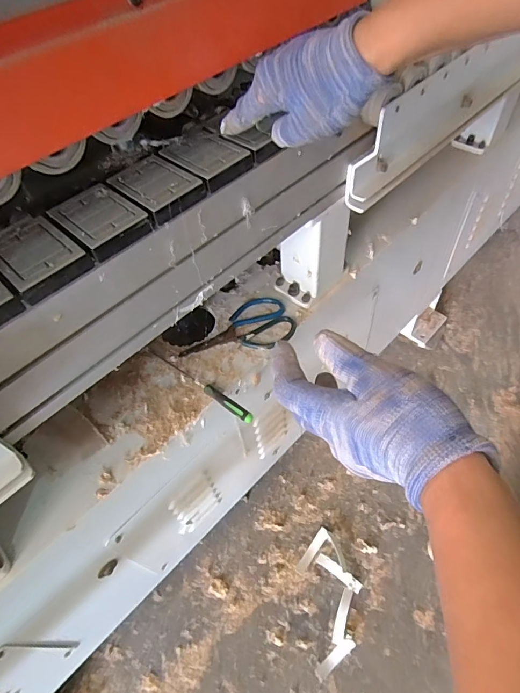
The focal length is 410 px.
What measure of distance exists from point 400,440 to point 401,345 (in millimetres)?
1188

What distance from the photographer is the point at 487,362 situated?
1285 mm

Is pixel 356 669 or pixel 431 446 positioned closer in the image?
pixel 431 446

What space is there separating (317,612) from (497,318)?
1.06m

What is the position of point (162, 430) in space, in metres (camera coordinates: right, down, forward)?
(-0.140, 0.120, 0.589)

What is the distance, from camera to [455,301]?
4.641 feet

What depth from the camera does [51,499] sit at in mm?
548

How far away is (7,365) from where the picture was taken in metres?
0.34

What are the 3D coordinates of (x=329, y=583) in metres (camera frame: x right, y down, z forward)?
(0.167, 0.569, 0.987)

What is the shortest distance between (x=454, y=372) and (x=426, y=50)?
3.721 ft

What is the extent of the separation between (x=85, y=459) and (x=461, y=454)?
0.52m

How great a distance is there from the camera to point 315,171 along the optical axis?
511 mm

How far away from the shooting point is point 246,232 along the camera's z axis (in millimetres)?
471

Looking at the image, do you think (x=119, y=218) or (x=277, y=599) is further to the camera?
(x=277, y=599)

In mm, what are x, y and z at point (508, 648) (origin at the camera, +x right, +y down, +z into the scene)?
(85, 103, 140)

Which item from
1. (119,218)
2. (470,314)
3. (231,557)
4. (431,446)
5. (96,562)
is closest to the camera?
(431,446)

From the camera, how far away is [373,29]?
11.05 inches

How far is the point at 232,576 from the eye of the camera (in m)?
1.01

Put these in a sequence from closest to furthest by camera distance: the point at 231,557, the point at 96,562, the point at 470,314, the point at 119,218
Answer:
the point at 119,218 → the point at 96,562 → the point at 231,557 → the point at 470,314

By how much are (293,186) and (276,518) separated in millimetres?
868

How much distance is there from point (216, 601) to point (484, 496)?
99.6cm

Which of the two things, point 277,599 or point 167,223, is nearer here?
point 167,223

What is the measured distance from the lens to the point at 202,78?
324 mm
